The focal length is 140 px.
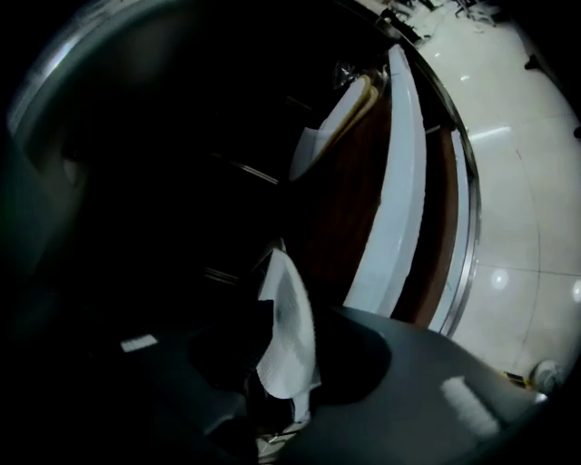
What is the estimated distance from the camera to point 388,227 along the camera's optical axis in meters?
0.08

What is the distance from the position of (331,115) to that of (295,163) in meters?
0.12

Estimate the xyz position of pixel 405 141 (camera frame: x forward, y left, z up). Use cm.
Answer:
(7.6, -8.8, 7.0)

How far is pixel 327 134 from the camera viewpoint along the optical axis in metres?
0.19

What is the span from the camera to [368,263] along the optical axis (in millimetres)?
80

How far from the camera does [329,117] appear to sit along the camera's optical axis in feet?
0.59

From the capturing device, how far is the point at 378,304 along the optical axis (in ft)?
0.24

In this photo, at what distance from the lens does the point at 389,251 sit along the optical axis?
7.0 cm

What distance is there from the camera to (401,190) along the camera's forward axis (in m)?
0.07

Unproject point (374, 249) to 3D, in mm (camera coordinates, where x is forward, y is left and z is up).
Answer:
(80, -53, -11)

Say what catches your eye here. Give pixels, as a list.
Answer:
- white slipper (286, 337)

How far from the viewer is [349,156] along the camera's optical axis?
5.84 inches

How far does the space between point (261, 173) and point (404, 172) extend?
0.40m
